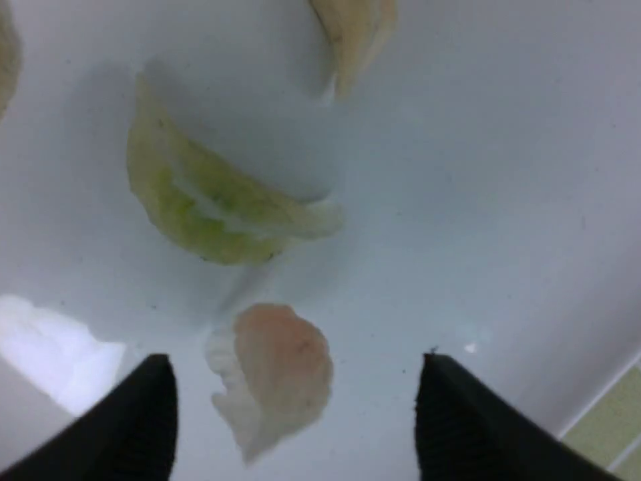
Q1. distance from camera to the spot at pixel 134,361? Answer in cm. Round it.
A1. 16 centimetres.

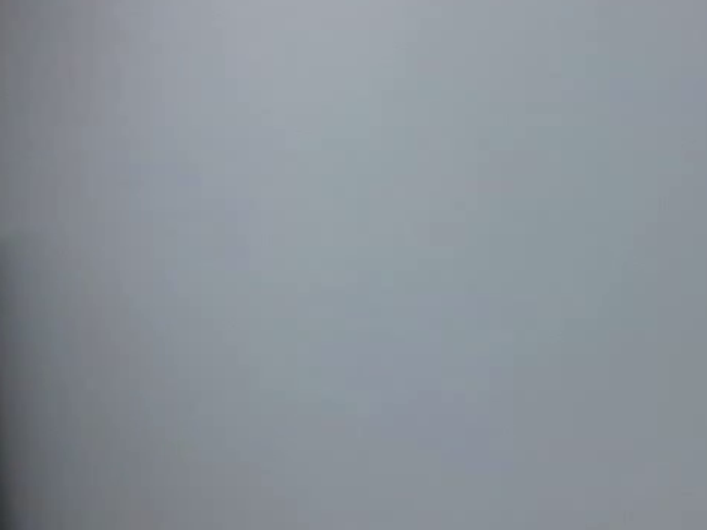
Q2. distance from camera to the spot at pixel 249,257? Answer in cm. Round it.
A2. 106 centimetres.

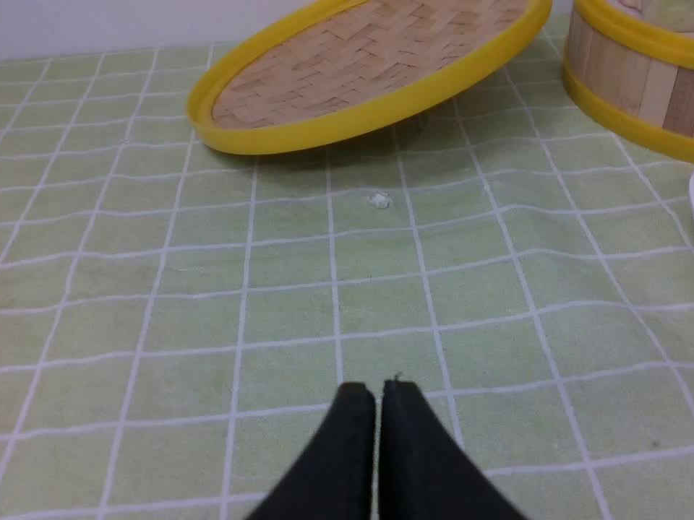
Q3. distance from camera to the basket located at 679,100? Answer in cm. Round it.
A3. 39 centimetres.

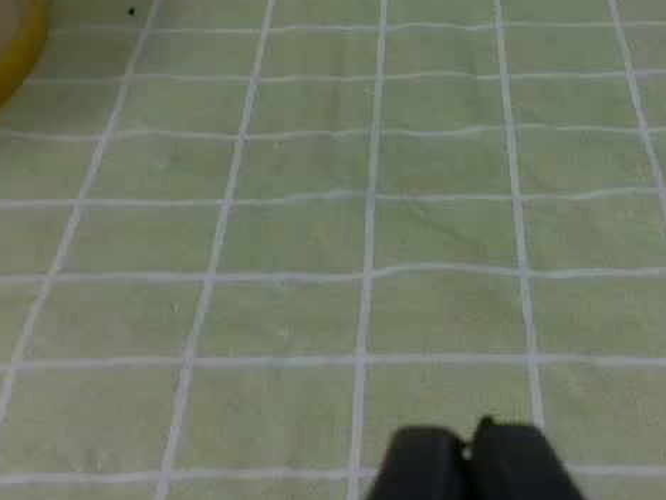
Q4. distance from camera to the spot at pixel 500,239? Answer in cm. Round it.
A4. 40 centimetres.

